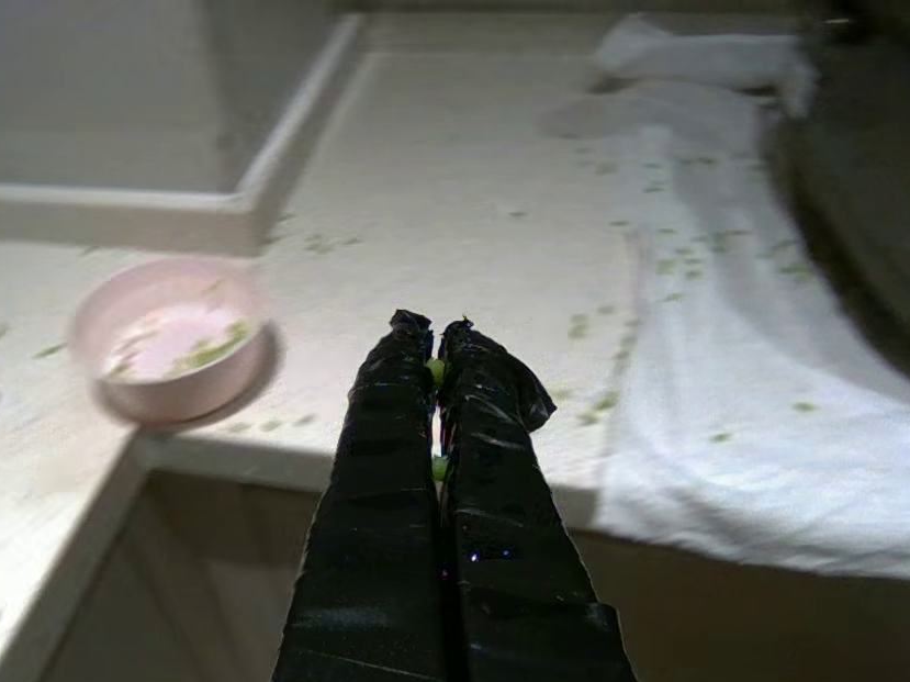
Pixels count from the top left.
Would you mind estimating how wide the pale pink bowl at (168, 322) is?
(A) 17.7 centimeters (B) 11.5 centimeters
(B) 11.5 centimeters
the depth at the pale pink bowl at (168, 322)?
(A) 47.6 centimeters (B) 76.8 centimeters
(A) 47.6 centimeters
